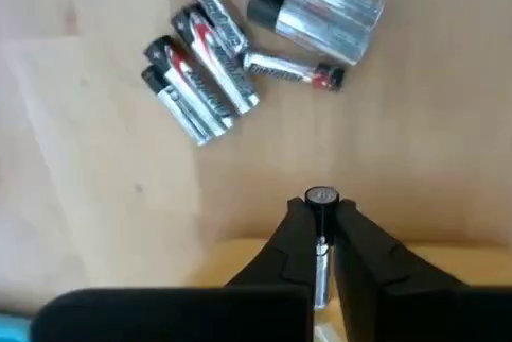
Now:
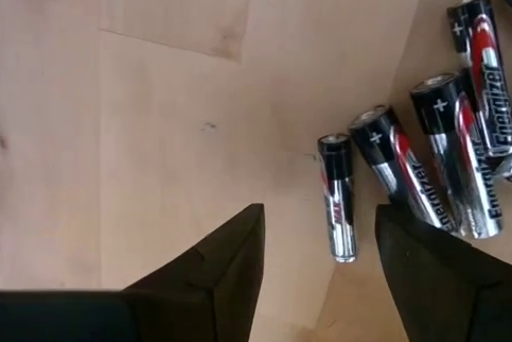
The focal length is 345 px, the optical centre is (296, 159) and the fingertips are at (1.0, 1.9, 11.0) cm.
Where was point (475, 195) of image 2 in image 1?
[227, 83]
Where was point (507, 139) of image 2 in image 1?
[233, 42]
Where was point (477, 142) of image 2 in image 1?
[223, 47]
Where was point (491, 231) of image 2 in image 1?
[248, 105]
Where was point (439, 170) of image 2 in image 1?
[209, 71]
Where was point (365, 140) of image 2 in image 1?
[153, 62]
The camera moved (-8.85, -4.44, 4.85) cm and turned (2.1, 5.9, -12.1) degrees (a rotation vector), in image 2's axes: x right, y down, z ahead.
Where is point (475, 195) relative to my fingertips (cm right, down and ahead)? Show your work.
Same point in image 1: (227, 83)
Lens distortion: small
Corrected for the turn = (227, 83) rotated by (-2.1, -5.9, 12.1) degrees = (207, 78)
Shift in x = 207 - 475 = -268 px
Pixels from centre = 207 - 296 = -89 px
Depth = (focal length · move right - pixels from centre · move ahead) / shift = (345 · (-8.85) - (-89) · 4.85) / (-268) = (-3053.25 - (-431.65)) / (-268) = -2621.6 / (-268) = 9.8 cm
Right of the camera = (x - centre x) · depth / focal length = (475 - 296) · 9.8 / 345 = 5.1 cm
Down from the camera = (y - centre y) · depth / focal length = (195 - 159) · 9.8 / 345 = 1.0 cm
From the fingertips = (right, down, depth) - fingertips = (5.1, 1.0, 9.8) - (1.0, 1.9, 11.0) = (4.1, -0.9, -1.2) cm
Between the fingers? maybe
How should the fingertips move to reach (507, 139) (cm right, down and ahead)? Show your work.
Same point in image 1: (233, 42)
Lens distortion: small
Corrected for the turn = (233, 42) rotated by (-2.1, -5.9, 12.1) degrees = (222, 39)
Shift in x = 222 - 507 = -285 px
Pixels from centre = 222 - 296 = -74 px
Depth = (focal length · move right - pixels from centre · move ahead) / shift = (345 · (-8.85) - (-74) · 4.85) / (-285) = (-3053.25 - (-358.9)) / (-285) = -2694.35 / (-285) = 9.5 cm
Right of the camera = (x - centre x) · depth / focal length = (507 - 296) · 9.5 / 345 = 5.8 cm
Down from the camera = (y - centre y) · depth / focal length = (139 - 159) · 9.5 / 345 = -0.6 cm
From the fingertips = (right, down, depth) - fingertips = (5.8, -0.6, 9.5) - (1.0, 1.9, 11.0) = (4.8, -2.5, -1.5) cm
Between the fingers? no
